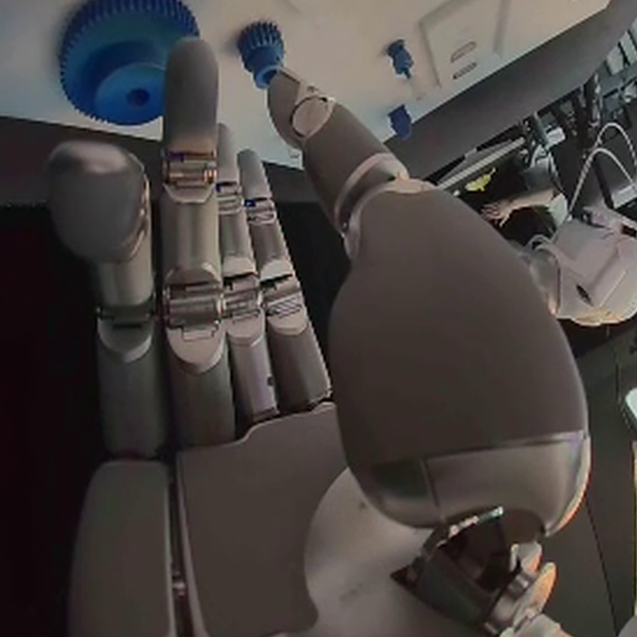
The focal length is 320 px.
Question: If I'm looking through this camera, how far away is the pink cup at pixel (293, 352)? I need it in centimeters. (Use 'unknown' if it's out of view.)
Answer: unknown

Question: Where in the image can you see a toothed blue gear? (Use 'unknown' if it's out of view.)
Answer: (126, 49)

